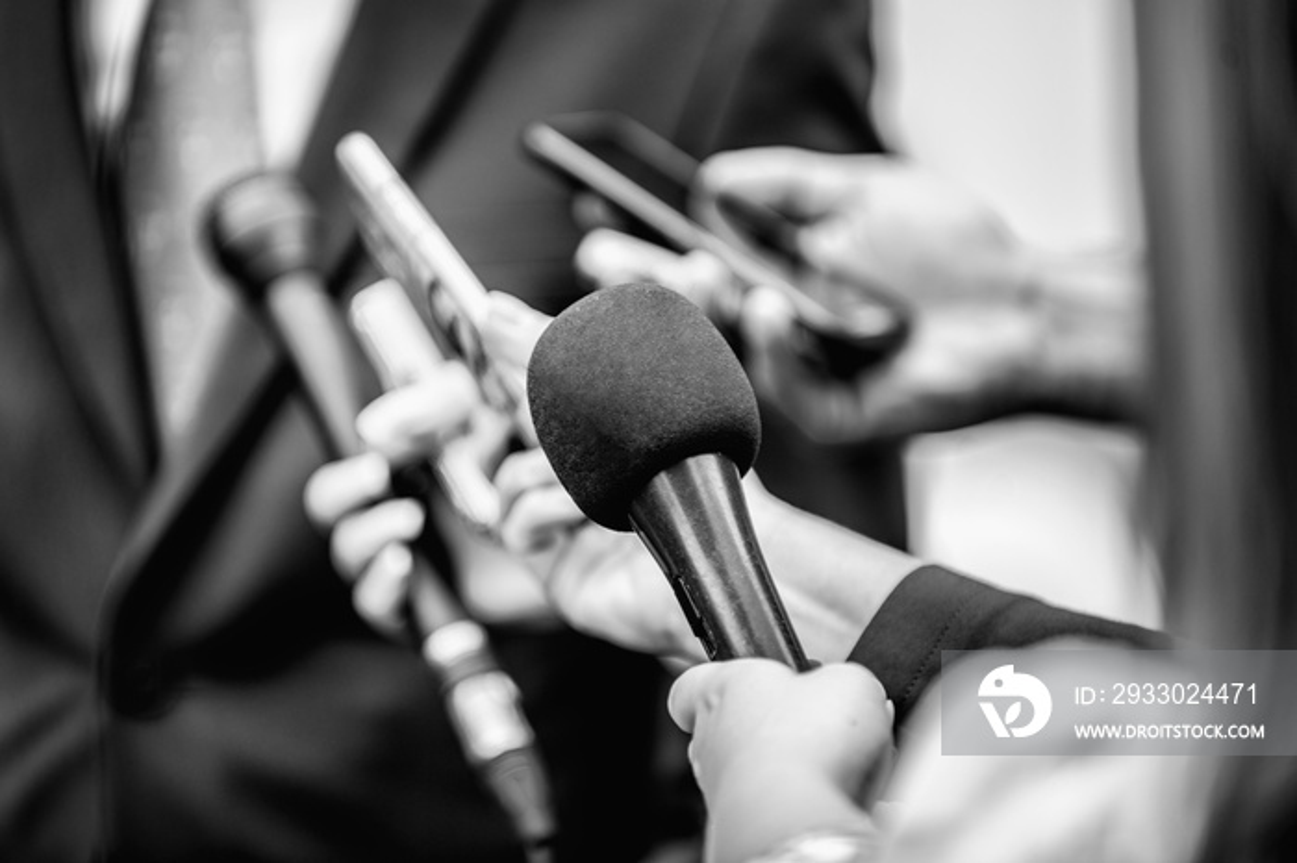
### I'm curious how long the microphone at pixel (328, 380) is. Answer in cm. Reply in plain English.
In the real world, the longest dimension of the microphone at pixel (328, 380) is about 29.3 centimeters.

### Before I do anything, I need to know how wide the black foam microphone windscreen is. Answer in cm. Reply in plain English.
The estimated width of the black foam microphone windscreen is 6.1 centimeters.

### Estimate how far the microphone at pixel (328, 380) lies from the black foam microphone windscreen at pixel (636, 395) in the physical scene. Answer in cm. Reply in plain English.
The black foam microphone windscreen at pixel (636, 395) and the microphone at pixel (328, 380) sit about 26.5 centimeters from each other.

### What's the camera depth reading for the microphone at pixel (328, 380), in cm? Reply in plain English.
The depth of the microphone at pixel (328, 380) is 83.1 centimeters.

